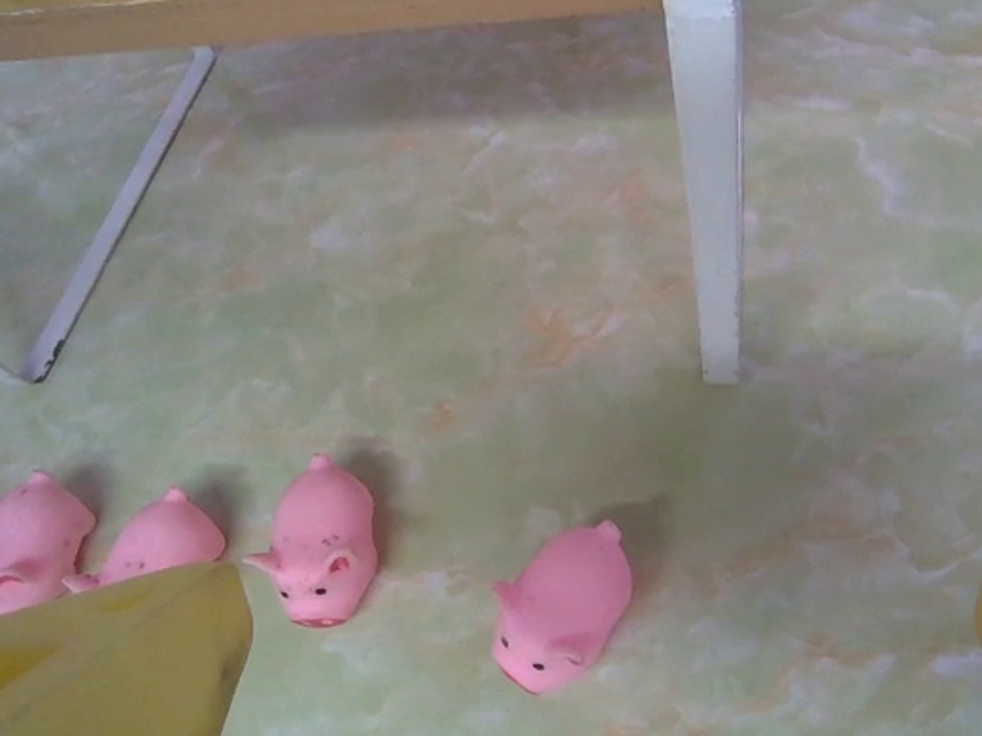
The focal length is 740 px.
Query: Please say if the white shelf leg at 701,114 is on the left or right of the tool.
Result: right
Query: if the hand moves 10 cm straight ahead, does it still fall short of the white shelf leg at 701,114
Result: no
